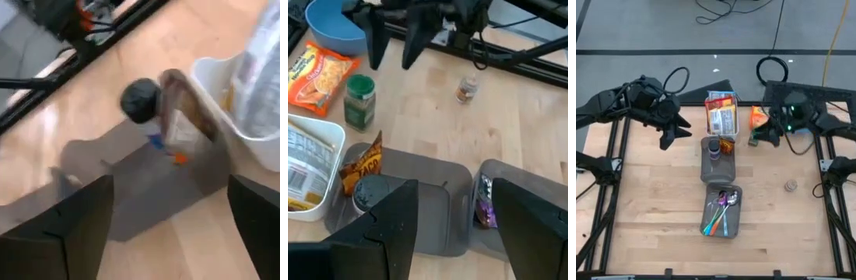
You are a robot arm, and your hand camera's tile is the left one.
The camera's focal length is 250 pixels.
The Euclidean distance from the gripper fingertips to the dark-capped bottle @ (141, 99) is 6 in.
